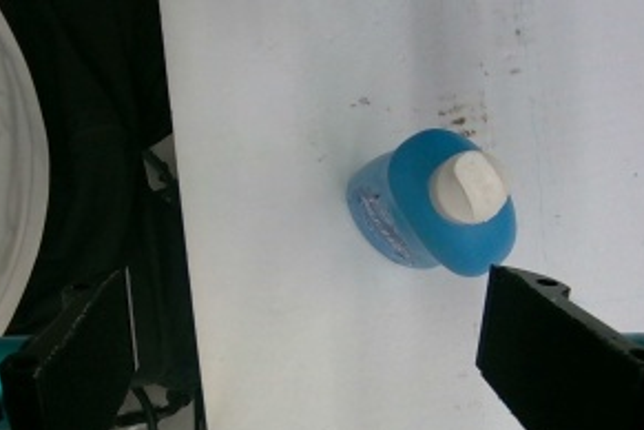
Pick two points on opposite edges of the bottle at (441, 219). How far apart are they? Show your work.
Physical size ~ 7.9 cm
Edges: (398, 147), (475, 274)
Size in pixels = sqrt((475 - 398)**2 + (274 - 147)**2) = 149 px
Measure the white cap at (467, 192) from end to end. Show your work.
Physical size ~ 3.2 cm
Edges: (451, 158), (482, 221)
Size in pixels = sqrt((482 - 451)**2 + (221 - 158)**2) = 70 px
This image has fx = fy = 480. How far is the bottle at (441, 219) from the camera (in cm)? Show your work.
Distance from the camera = focal length * physical size / size in pixels = 480 * 7.9 / 149 = 25.4 cm
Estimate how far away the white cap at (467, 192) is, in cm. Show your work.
Distance from the camera = focal length * physical size / size in pixels = 480 * 3.2 / 70 = 21.9 cm
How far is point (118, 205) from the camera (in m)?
0.42
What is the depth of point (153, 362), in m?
0.46
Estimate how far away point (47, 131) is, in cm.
42.0
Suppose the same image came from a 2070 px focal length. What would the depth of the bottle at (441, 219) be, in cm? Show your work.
Distance from the camera = focal length * physical size / size in pixels = 2070 * 7.9 / 149 = 109.8 cm
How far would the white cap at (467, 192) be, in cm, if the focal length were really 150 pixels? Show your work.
Distance from the camera = focal length * physical size / size in pixels = 150 * 3.2 / 70 = 6.9 cm
